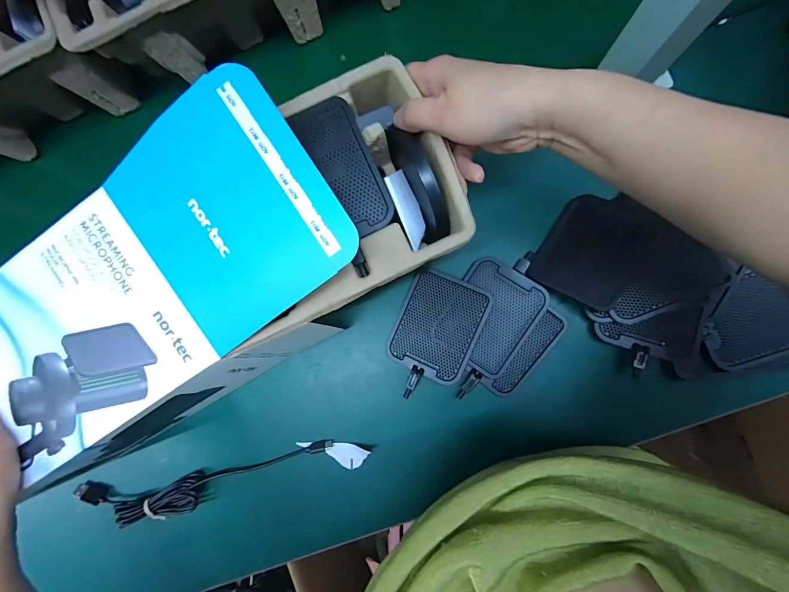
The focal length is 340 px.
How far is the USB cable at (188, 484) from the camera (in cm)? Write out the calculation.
Opposite edges: (74, 494), (331, 446)
Actual size ≈ 26.7 cm
Size in pixels = sqrt((331 - 74)^2 + (494 - 446)^2) = 261 px
Distance = focal length * actual size / size in pixels = 340 * 26.7 / 261 = 34.8 cm
